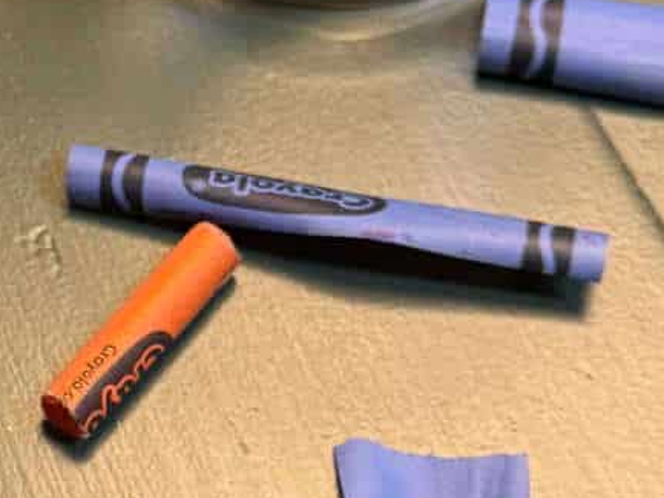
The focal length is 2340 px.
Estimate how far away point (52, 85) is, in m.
0.321
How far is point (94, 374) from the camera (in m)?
0.289
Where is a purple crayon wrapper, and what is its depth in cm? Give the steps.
Pixel: (328, 215)
Edges: (68, 170), (601, 258)
Size in the image = sqrt((601 - 68)^2 + (258 - 170)^2) = 540 px
Real size ≈ 7.0 cm
Distance = focal length * real size / size in the image = 2340 * 7.0 / 540 = 30.3 cm
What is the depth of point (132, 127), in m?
0.317
